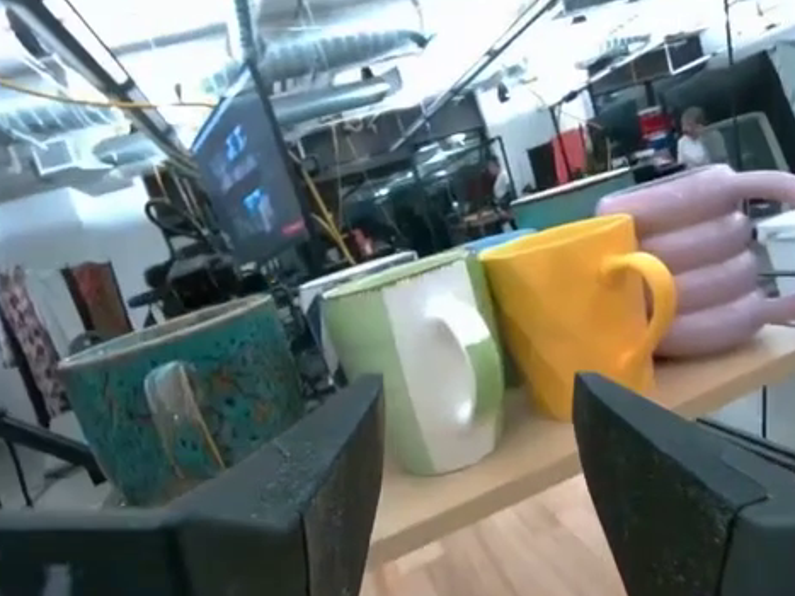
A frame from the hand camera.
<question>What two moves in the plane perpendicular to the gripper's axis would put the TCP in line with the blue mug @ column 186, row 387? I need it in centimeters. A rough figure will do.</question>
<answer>Left 11 centimeters; down 6 centimeters</answer>
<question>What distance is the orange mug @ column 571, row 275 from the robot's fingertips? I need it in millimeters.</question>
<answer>176 millimeters</answer>
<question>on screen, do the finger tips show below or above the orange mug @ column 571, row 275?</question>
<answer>Below</answer>
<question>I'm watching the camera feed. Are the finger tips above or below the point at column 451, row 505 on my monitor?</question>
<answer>Above</answer>
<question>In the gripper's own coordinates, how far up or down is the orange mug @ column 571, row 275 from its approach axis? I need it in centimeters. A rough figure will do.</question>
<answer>Down 3 centimeters</answer>
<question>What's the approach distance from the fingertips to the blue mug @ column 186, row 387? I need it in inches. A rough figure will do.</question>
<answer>4 inches</answer>
